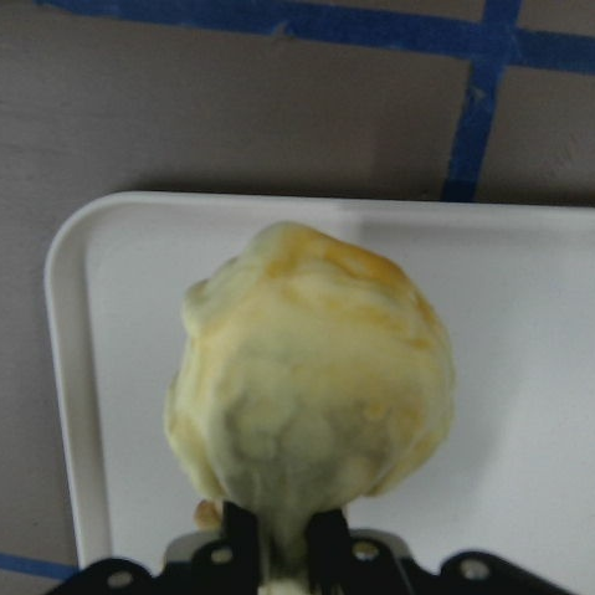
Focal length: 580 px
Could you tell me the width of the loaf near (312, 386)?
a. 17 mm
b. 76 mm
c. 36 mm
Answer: b. 76 mm
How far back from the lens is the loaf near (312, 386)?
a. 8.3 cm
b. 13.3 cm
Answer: b. 13.3 cm
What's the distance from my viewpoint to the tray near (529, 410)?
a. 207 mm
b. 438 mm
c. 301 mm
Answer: a. 207 mm
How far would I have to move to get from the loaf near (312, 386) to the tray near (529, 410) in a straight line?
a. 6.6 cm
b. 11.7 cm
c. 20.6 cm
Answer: b. 11.7 cm
